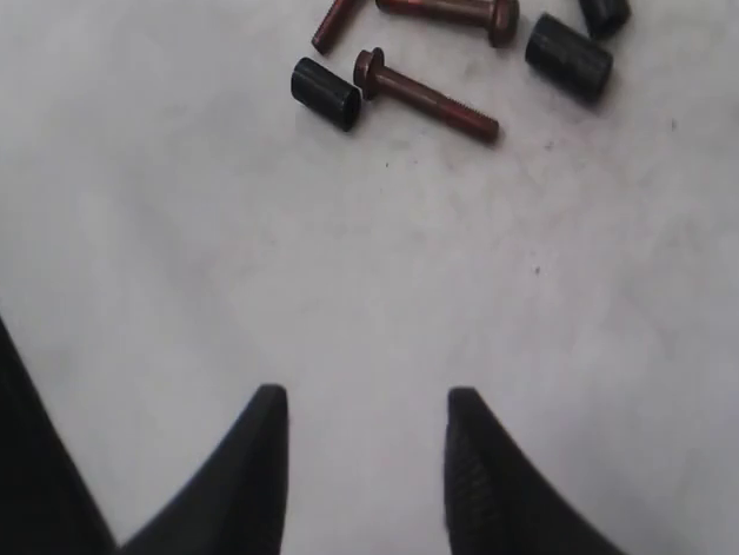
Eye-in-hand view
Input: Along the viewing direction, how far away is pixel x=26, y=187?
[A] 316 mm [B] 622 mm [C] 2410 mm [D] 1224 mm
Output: A
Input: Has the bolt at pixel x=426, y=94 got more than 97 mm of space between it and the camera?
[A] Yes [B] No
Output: A
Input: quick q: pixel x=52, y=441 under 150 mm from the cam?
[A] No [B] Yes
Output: A
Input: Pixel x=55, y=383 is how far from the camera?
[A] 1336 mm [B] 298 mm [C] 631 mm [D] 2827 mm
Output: B
